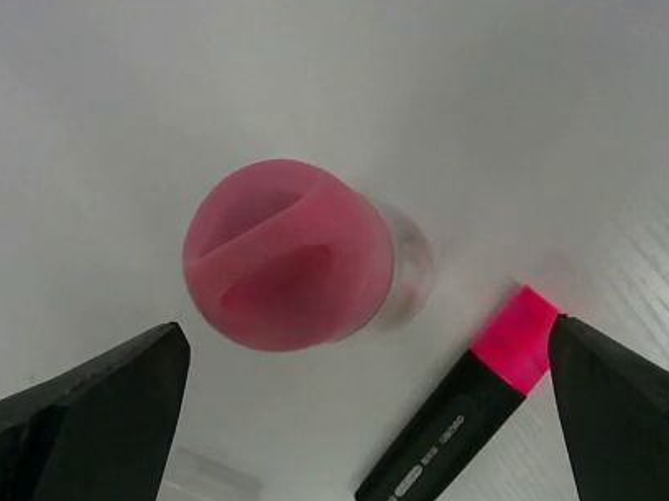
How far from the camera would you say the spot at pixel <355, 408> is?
9.9in
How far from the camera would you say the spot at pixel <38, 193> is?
11.4in
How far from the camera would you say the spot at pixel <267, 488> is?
10.2in
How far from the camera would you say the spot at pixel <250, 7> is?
10.7in
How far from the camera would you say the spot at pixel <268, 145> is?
10.5in
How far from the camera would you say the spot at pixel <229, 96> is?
10.7in
